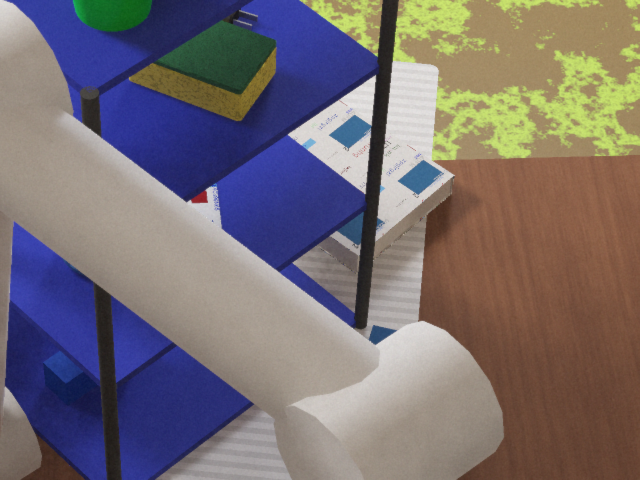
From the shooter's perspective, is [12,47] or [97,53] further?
[97,53]

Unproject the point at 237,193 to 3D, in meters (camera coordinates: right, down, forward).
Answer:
(-0.077, -0.043, 1.839)

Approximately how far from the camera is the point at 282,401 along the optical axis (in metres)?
1.227

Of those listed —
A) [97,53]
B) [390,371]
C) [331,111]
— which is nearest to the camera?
[390,371]

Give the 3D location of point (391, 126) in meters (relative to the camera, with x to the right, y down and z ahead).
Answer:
(0.079, -0.125, 2.167)

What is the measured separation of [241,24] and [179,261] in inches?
21.06

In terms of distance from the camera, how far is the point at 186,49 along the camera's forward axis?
5.417 feet

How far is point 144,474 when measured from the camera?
72.50 inches

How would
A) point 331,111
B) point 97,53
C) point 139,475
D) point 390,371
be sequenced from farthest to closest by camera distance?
point 331,111 > point 139,475 > point 97,53 > point 390,371

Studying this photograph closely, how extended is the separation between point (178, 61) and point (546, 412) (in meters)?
0.542

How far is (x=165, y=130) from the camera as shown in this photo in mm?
1641

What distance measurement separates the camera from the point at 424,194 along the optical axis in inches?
81.17

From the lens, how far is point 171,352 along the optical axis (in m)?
1.937

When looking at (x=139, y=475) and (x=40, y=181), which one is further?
(x=139, y=475)

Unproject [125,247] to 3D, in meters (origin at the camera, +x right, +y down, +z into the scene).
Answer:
(-0.121, 0.005, 1.223)

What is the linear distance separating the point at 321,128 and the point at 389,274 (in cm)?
19.4

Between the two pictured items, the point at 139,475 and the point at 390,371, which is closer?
the point at 390,371

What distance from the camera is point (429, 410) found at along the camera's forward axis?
1.213 m

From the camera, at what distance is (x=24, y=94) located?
1.236 meters

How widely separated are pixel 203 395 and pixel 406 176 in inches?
13.58

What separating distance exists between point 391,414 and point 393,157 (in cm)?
91.2

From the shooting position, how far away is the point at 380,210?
2044 millimetres

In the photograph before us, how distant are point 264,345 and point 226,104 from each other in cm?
46.0
